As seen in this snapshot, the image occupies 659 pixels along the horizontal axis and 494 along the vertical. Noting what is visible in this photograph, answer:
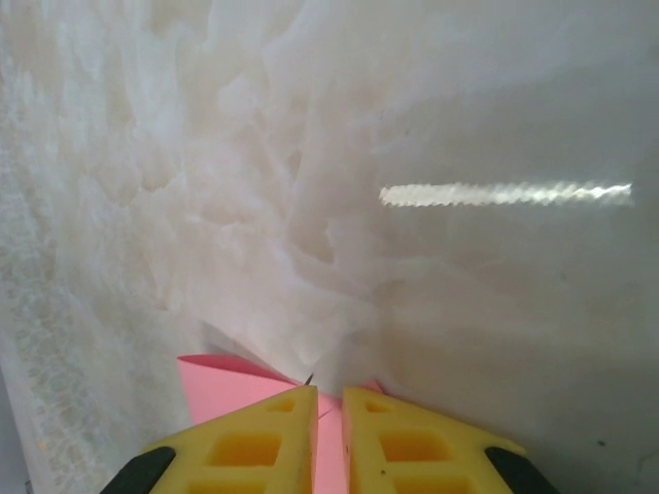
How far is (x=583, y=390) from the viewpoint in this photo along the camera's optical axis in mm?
61

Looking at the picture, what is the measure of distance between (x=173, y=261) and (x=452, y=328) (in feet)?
0.321

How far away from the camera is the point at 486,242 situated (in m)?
0.066

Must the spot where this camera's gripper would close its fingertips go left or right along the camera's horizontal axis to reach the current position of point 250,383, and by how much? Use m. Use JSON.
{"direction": "left", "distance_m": 0.023}

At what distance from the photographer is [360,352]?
0.089m

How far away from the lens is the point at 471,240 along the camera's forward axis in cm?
6.8

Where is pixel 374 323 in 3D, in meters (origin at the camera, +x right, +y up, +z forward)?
(0.009, -0.015, 0.085)

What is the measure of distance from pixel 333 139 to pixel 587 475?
7.3 cm

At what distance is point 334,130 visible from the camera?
0.081 metres

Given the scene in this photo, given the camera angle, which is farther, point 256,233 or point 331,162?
point 256,233

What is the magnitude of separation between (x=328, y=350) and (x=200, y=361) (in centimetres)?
5.6

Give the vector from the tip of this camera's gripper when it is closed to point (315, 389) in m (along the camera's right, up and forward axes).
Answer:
(-0.004, 0.006, -0.007)

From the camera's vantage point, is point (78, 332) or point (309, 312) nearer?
point (309, 312)

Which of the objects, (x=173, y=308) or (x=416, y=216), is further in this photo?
(x=173, y=308)

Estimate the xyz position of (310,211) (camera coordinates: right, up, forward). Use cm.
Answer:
(-0.4, 0.9, 9.0)

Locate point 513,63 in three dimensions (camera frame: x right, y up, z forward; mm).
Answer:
(27, 27, 58)

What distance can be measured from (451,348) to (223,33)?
0.088 meters

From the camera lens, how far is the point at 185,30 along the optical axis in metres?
0.106

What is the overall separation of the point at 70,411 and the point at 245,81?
0.973 feet

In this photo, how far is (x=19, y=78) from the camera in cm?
20.5

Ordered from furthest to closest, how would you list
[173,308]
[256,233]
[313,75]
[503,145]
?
[173,308], [256,233], [313,75], [503,145]

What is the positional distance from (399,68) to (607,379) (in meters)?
0.059

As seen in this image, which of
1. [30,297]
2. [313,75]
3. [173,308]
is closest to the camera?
[313,75]

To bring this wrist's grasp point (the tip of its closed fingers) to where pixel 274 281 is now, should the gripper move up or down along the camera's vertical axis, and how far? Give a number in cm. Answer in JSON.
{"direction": "up", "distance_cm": 2.8}

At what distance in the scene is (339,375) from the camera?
95 millimetres

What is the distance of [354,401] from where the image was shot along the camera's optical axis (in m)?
0.080

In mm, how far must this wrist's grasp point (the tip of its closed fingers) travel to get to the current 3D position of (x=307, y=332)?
17
